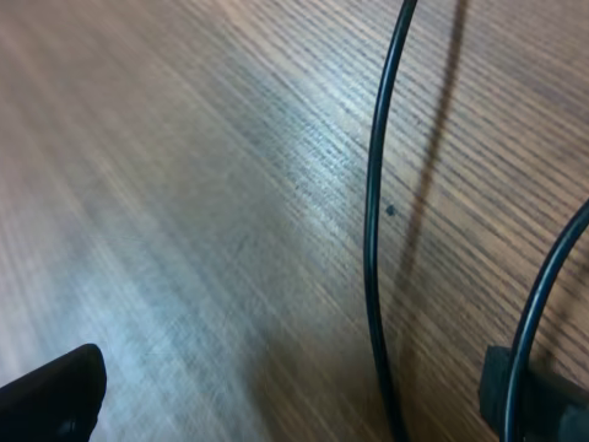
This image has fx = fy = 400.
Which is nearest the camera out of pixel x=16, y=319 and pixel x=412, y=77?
Pixel x=412, y=77.
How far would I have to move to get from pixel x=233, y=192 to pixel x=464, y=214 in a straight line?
Approximately 7.5 centimetres.
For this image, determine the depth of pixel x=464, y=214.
Approximately 11.2 centimetres.
